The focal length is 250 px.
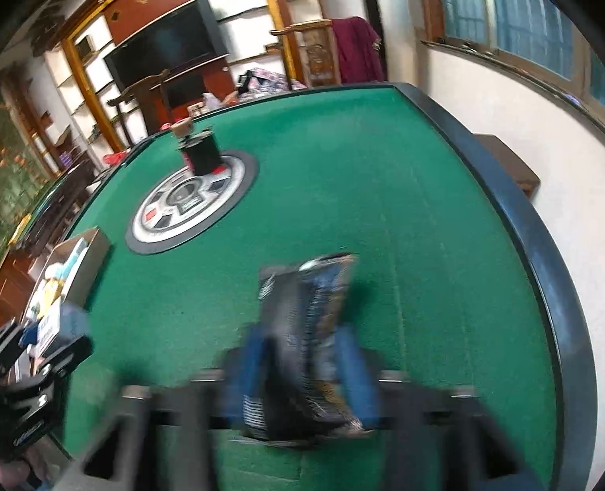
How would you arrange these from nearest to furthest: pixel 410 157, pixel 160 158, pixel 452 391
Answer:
pixel 452 391
pixel 410 157
pixel 160 158

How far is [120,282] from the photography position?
0.248m

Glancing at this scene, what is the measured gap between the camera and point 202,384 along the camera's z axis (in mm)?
71

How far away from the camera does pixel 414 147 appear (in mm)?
308

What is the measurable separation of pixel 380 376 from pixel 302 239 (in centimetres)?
16.7

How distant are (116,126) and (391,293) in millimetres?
3227

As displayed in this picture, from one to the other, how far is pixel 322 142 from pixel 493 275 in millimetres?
294

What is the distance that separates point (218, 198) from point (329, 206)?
14.8 centimetres

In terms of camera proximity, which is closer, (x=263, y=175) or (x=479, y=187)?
(x=479, y=187)

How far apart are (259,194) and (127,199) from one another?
32.2 centimetres

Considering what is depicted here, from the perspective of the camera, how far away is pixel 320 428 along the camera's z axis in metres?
0.089

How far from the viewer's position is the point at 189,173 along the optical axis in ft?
1.247

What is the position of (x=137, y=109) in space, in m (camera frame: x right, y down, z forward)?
(-1.753, -1.527, 1.886)

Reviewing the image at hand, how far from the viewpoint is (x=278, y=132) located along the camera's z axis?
0.411m

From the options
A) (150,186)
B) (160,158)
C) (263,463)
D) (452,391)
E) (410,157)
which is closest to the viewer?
(452,391)

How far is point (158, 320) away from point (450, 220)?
30.7cm

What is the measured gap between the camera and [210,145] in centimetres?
32.9

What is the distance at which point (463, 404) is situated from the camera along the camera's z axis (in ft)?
0.183

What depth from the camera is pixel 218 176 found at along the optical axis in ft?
1.127

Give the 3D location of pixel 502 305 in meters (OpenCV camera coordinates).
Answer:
(0.167, 0.045, 0.148)

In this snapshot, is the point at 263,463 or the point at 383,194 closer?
the point at 263,463

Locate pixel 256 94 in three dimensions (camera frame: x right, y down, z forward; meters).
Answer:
(-0.338, -1.147, 1.571)
